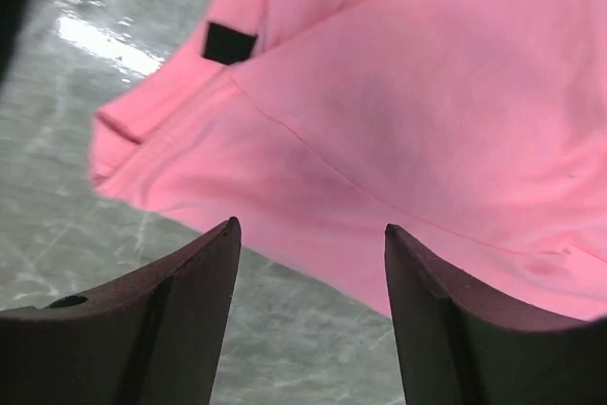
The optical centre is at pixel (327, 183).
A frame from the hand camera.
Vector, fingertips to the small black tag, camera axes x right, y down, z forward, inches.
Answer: (-1.5, -3.1, 1.1)
